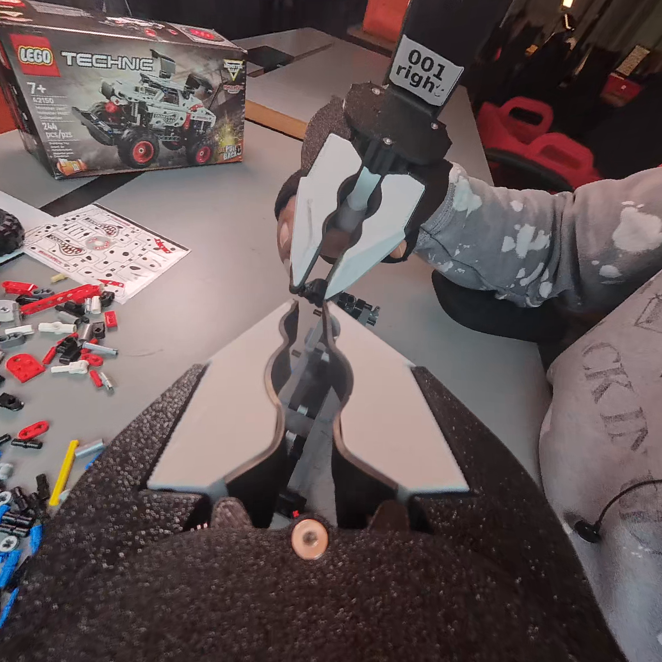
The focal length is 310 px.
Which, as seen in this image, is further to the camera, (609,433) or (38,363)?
(609,433)

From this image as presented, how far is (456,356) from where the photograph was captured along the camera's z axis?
37.0 centimetres

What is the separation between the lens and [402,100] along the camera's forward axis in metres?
0.213

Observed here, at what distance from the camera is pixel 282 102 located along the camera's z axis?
66.5cm

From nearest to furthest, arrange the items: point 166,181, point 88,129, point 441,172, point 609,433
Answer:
point 441,172 < point 609,433 < point 88,129 < point 166,181

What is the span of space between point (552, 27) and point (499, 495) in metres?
6.324

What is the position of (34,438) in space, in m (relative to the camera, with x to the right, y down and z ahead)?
(-0.201, 0.073, 0.200)

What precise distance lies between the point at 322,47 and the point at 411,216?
141.3 centimetres

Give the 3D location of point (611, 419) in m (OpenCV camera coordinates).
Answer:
(0.228, 0.073, 0.270)

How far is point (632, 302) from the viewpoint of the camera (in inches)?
12.08

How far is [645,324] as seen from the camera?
0.934 feet

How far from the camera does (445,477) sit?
6.6cm

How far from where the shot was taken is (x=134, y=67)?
35.0 centimetres

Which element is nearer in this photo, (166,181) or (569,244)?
(569,244)

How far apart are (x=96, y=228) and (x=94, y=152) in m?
0.115

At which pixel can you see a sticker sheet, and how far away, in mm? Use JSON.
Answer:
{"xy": [105, 246], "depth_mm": 324}

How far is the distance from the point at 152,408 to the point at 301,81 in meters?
0.980

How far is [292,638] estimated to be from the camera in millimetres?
41
